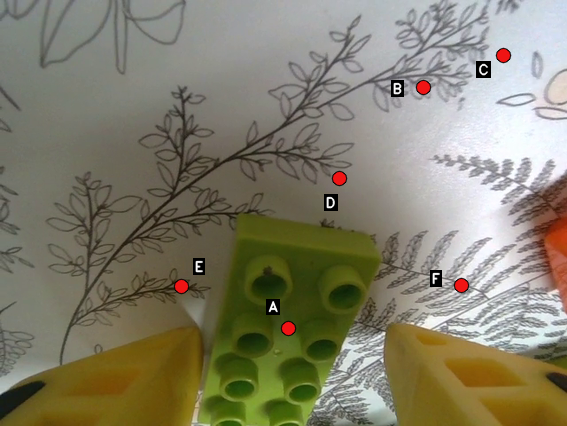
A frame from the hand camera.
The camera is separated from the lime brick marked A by 80 mm.
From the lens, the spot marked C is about 65 mm away.
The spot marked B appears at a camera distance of 66 mm.
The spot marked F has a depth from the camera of 93 mm.
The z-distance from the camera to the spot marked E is 84 mm.
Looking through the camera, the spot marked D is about 74 mm away.
